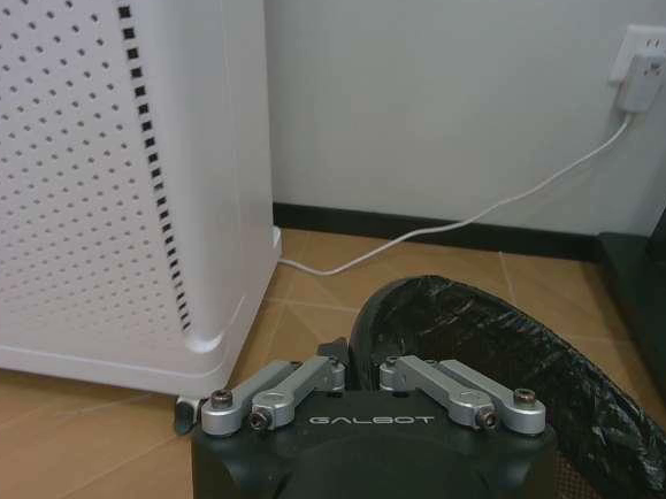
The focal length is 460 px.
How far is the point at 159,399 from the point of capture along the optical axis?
2.014ft

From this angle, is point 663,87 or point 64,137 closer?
point 64,137

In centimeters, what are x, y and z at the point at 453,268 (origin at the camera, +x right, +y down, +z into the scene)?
(23.7, 3.7, 88.8)

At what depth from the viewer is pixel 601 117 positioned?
771mm

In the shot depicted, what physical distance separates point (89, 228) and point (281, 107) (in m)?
0.508

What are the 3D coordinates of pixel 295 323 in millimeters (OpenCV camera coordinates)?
(-62, 122, 749)

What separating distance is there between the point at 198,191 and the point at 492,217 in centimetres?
66.3

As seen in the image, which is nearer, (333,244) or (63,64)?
(63,64)

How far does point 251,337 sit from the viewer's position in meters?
0.721

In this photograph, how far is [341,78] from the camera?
804mm

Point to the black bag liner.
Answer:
(517, 344)

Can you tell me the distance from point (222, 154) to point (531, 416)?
39.2 centimetres

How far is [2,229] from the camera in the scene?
1.462 ft

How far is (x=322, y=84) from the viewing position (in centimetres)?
81.5

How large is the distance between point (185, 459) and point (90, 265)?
26.5cm

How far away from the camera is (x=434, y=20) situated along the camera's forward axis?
28.68 inches

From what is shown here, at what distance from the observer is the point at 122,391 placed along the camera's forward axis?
62.2cm

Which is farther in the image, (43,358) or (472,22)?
(472,22)
